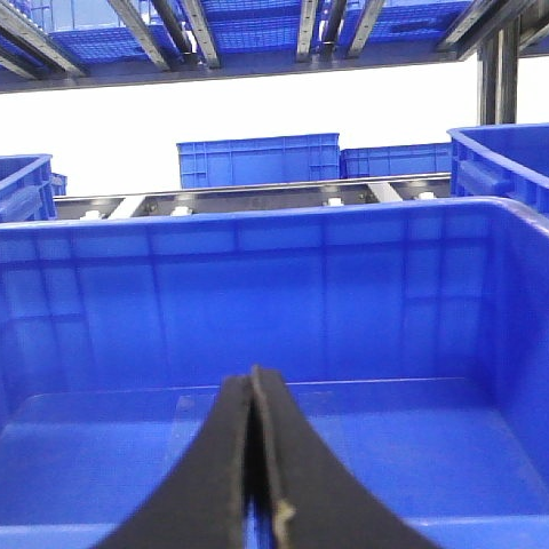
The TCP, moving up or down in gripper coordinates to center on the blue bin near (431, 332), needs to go 5.9 inches down.
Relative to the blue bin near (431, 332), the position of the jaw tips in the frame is lower.
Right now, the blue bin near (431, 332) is 15.4 inches from the gripper tips.
